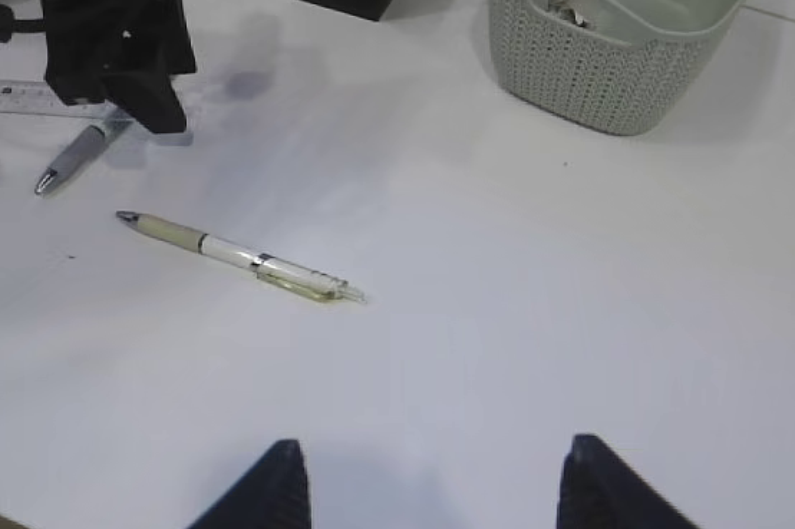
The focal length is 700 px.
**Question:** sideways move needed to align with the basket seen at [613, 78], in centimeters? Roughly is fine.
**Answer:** right by 12cm

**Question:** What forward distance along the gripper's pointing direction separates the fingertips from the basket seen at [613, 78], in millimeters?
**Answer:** 356mm

